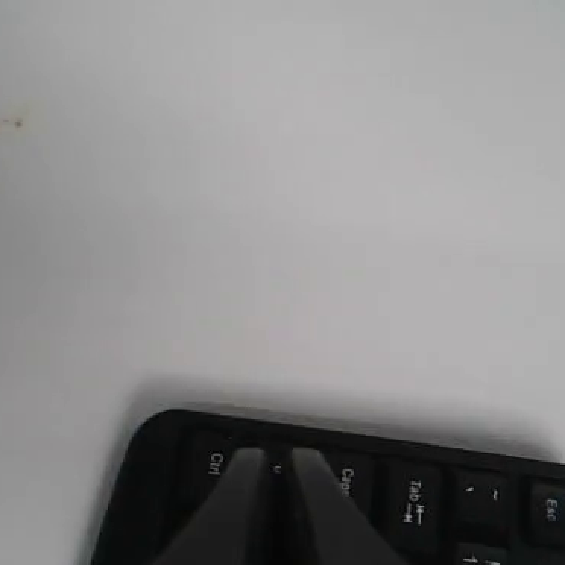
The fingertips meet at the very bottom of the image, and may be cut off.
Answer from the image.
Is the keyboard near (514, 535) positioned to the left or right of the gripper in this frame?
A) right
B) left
A) right
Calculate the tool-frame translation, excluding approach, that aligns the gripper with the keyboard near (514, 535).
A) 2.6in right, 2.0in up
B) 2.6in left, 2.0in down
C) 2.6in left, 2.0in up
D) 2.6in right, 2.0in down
D) 2.6in right, 2.0in down
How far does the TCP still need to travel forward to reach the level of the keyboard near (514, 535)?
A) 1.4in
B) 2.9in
B) 2.9in
